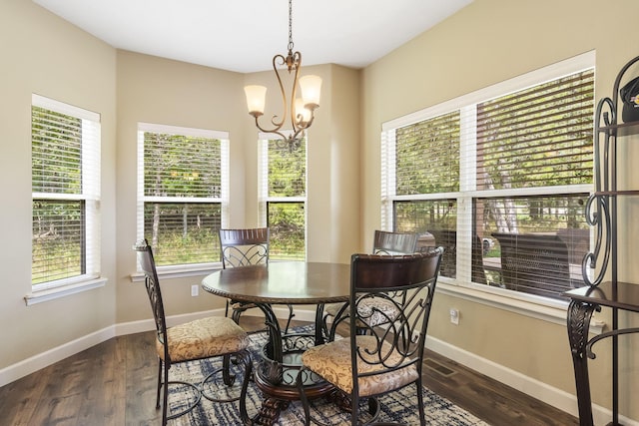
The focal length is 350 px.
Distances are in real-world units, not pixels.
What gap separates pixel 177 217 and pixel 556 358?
353cm

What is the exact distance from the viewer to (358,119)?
13.2 feet

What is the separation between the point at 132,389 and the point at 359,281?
2.00 m

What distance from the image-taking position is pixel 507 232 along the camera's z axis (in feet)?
8.36

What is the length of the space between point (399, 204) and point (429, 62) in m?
1.35

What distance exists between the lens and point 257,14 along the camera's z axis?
2.87 m

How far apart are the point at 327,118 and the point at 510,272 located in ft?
7.78

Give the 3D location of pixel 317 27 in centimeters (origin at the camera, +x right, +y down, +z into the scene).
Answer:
(-2, -163, 308)

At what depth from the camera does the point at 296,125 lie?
2.49 meters

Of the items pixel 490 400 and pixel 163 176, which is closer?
pixel 490 400

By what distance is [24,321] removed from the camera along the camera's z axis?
266cm

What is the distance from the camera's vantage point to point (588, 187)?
207 centimetres

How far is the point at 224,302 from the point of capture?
4.02 meters

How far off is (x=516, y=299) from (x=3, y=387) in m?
3.61

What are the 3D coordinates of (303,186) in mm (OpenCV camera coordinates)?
(-189, -309, 4012)

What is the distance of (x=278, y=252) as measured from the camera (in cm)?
411

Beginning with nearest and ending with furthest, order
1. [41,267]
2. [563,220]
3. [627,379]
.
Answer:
[627,379] → [563,220] → [41,267]

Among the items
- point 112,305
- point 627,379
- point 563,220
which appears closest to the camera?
point 627,379

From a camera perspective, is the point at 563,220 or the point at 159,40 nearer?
the point at 563,220

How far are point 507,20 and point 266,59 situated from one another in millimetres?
2297

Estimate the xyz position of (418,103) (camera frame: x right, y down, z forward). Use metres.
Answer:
(0.92, -1.02, 3.25)

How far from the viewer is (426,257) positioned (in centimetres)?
159
